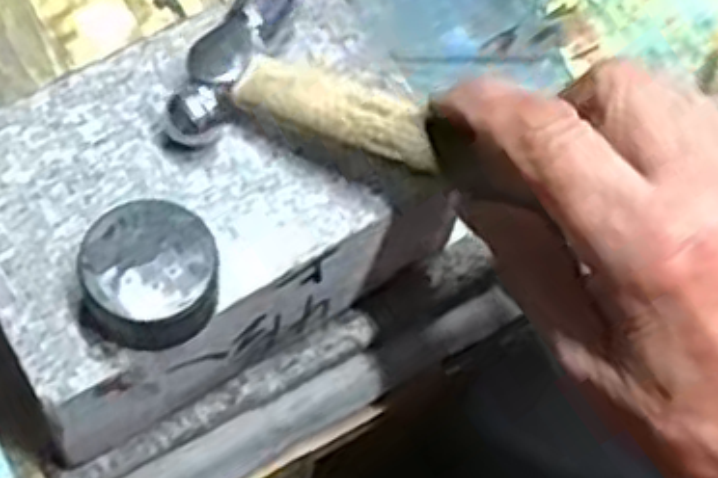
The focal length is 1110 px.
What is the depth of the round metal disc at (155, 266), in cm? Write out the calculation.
Edge pixels: (147, 199), (147, 352)
Physical span ~ 4.2 cm
Apparent span = 352 - 199 = 153 px
Distance from the camera = focal length * physical span / apparent span = 1110 * 4.2 / 153 = 30.5 cm
